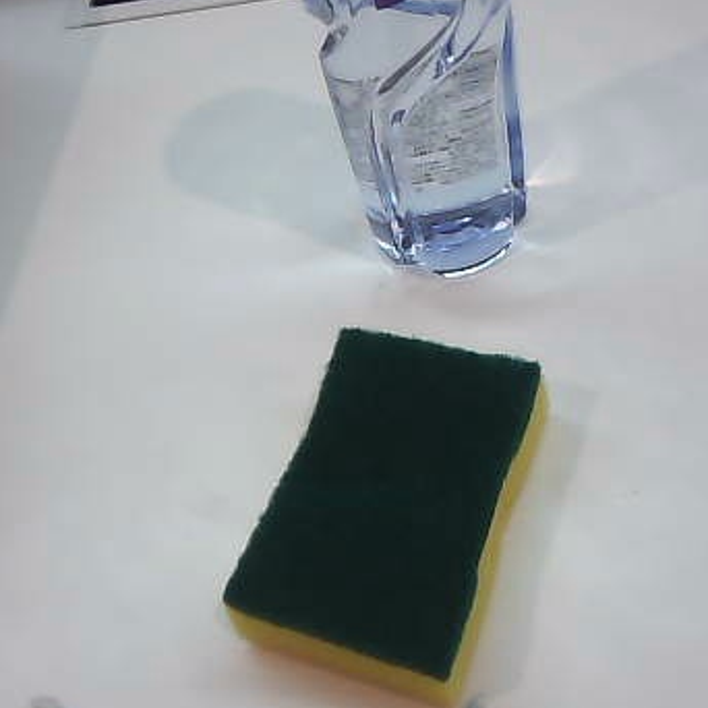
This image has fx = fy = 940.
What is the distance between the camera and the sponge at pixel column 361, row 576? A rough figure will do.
10 inches

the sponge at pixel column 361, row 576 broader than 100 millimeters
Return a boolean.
false

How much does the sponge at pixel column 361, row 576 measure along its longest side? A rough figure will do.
4 inches

